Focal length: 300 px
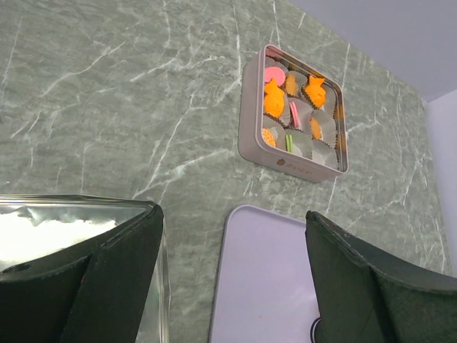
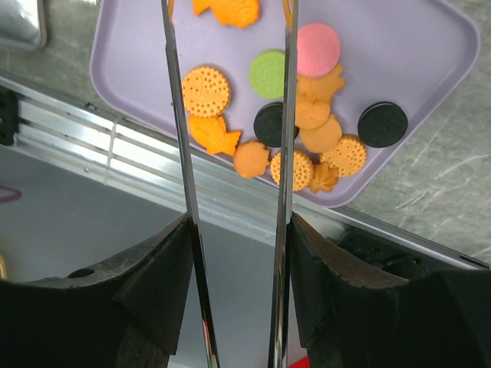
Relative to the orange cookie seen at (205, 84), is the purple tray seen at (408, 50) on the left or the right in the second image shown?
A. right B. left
A. right

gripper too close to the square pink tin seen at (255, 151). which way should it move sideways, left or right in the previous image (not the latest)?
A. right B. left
B. left

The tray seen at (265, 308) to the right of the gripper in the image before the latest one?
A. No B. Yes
B. Yes

